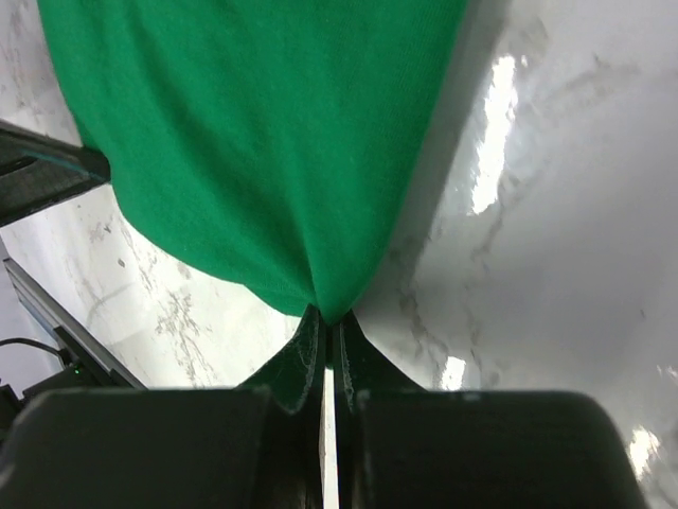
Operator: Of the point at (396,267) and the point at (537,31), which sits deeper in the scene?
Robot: the point at (396,267)
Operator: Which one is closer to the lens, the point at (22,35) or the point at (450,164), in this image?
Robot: the point at (450,164)
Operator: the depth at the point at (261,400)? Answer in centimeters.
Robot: 3.6 cm
